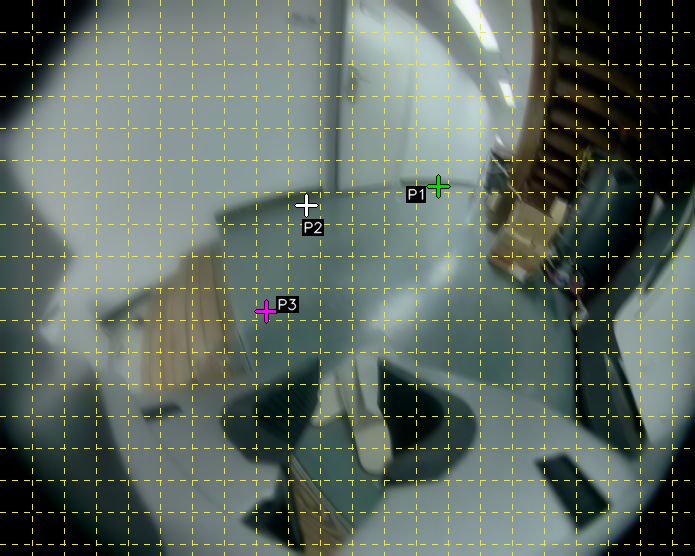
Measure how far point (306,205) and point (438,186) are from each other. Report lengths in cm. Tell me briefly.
About 221 cm apart.
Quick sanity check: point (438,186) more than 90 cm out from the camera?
yes
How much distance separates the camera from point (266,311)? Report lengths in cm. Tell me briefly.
Roughly 51 cm from the viewpoint.
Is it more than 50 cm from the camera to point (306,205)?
yes
